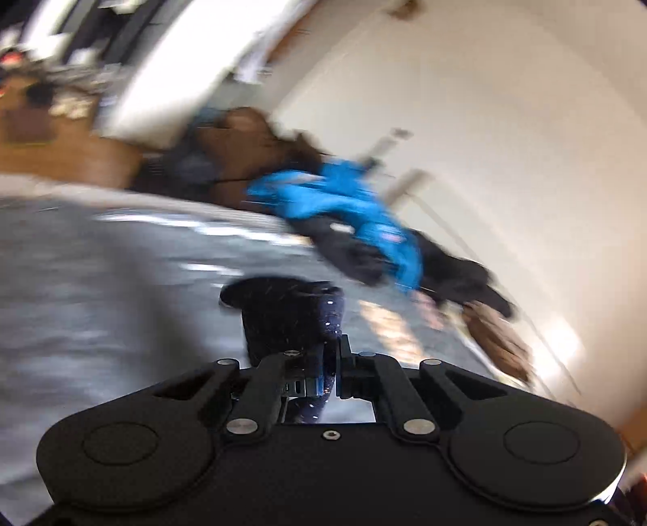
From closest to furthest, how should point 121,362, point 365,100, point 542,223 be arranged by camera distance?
1. point 121,362
2. point 542,223
3. point 365,100

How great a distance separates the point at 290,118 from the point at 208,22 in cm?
98.3

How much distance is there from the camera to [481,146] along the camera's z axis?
1.521 m

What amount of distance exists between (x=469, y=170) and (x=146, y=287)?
1.725m

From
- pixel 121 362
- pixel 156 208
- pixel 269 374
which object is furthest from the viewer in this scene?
pixel 156 208

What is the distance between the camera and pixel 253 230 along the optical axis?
519 mm

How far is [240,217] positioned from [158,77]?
1.159 metres

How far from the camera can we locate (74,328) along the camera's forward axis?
158 millimetres

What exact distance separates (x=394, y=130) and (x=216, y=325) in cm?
174.7

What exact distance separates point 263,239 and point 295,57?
1490 mm

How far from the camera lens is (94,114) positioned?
1004 mm

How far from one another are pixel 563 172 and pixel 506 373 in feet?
4.027

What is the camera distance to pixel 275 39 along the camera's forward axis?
140.1 cm

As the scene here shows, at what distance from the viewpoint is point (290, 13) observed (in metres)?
1.308

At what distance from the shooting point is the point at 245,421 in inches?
2.41

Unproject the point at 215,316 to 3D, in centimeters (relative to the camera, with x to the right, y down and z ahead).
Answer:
(-11.8, 5.1, 29.3)

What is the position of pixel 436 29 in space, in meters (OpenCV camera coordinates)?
(0.730, -1.642, 1.519)

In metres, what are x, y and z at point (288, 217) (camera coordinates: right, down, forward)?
(-0.101, -0.117, 0.713)

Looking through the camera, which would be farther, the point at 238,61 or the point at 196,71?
the point at 238,61

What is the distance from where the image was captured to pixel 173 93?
118.0 centimetres

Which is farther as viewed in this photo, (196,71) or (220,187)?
(196,71)

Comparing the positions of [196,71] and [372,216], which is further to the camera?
[196,71]

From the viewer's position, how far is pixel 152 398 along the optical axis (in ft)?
0.211
